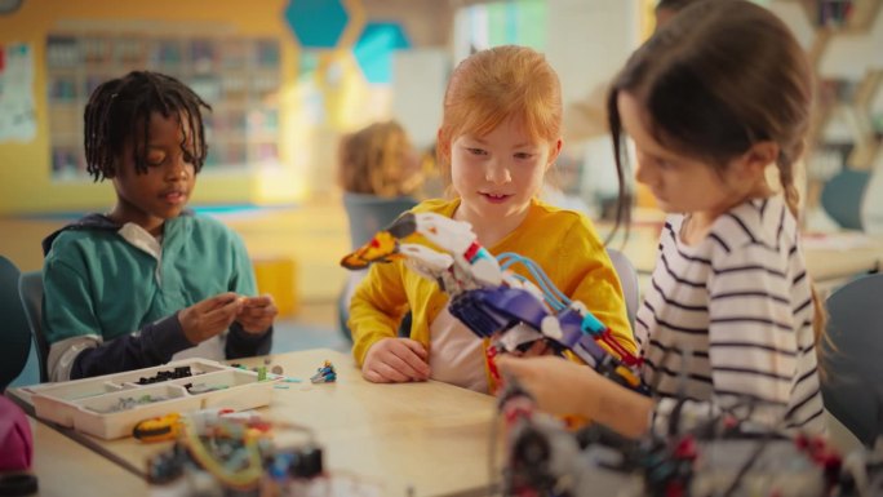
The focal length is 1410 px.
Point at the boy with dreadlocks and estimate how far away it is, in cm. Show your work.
Pixel: (149, 247)
Endpoints: (143, 71), (151, 365)
Size in pixels = √((151 − 143)² + (365 − 71)²) = 294 px
Actual size ≈ 51.9 cm
Depth = focal length × actual size / size in pixels = 1410 × 51.9 / 294 = 248.9 cm
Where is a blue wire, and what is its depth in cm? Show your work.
Pixel: (538, 279)
Endpoints: (502, 253), (567, 305)
Size in pixels = √((567 − 502)² + (305 − 253)²) = 83 px
Actual size ≈ 12.2 cm
Depth = focal length × actual size / size in pixels = 1410 × 12.2 / 83 = 207.3 cm
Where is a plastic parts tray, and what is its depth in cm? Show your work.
Pixel: (147, 400)
Endpoints: (34, 408), (274, 382)
Size in pixels = √((274 − 34)² + (408 − 382)²) = 241 px
Actual size ≈ 34.5 cm
Depth = focal length × actual size / size in pixels = 1410 × 34.5 / 241 = 201.8 cm
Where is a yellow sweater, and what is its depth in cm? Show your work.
Pixel: (529, 240)
Endpoints: (351, 302), (607, 258)
Size in pixels = √((607 − 351)² + (302 − 258)²) = 260 px
Actual size ≈ 42.2 cm
Depth = focal length × actual size / size in pixels = 1410 × 42.2 / 260 = 228.9 cm
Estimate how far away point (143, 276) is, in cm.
252.5
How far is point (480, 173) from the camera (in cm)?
225.3
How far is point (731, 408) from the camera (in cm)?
173.2
